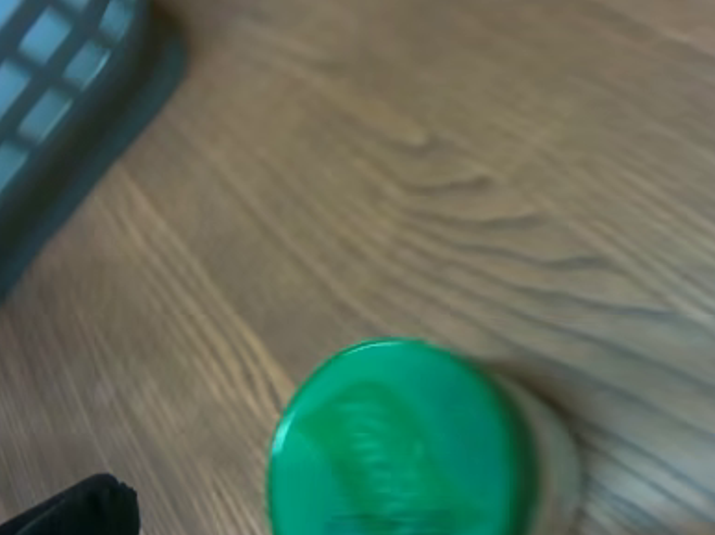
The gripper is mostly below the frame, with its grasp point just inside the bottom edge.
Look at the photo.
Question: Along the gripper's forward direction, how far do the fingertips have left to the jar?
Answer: That'd be 32 millimetres.

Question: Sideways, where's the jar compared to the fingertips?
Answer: From here, 5 millimetres left.

